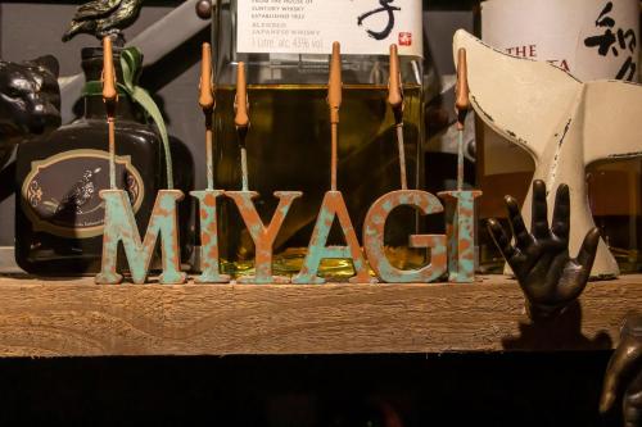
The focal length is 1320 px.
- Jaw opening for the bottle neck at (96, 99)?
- It's about 1.9 cm across.
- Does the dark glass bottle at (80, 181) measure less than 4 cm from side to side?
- Nope
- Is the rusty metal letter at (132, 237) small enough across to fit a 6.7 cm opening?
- Yep
